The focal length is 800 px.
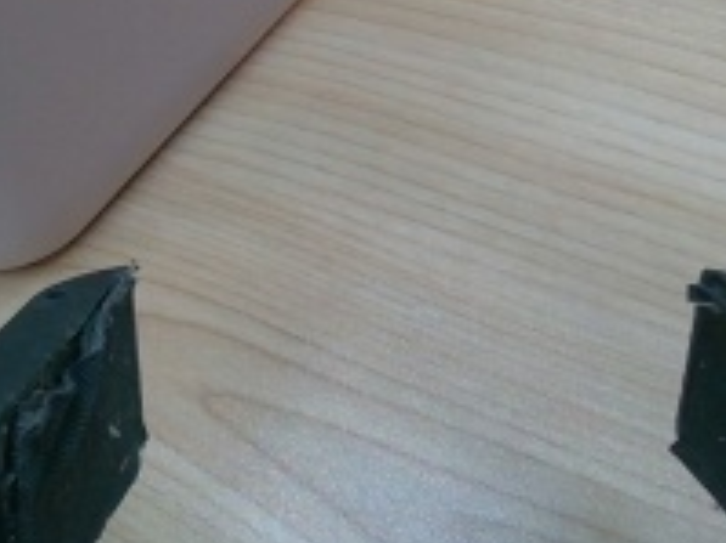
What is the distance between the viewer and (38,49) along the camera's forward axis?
134 mm

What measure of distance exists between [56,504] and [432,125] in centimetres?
12.8

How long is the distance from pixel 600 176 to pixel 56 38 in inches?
4.32

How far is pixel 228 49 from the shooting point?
0.18 metres

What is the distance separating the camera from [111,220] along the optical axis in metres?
0.17

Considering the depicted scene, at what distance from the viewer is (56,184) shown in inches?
5.89

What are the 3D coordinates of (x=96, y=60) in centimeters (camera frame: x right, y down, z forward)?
(-5.0, -4.0, 14.7)

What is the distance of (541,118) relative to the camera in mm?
178

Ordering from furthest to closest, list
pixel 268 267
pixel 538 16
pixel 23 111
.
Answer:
pixel 538 16 → pixel 268 267 → pixel 23 111

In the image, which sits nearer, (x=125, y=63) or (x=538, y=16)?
(x=125, y=63)

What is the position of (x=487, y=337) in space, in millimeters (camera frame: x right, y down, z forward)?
(23, 12, 147)

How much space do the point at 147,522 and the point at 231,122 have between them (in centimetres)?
9.4

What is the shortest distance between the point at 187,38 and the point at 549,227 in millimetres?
86

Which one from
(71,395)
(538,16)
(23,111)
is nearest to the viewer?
(71,395)

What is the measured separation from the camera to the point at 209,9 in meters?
0.17

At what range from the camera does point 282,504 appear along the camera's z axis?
0.430ft

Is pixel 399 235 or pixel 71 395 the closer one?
pixel 71 395

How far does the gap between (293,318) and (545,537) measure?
59 millimetres

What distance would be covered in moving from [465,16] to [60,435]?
0.16m

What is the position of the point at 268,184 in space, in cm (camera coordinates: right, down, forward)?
(-2.1, -1.9, 17.2)

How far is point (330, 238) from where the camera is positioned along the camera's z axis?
0.16 metres

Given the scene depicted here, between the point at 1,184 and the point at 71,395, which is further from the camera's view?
the point at 1,184

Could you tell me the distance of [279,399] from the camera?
142 mm
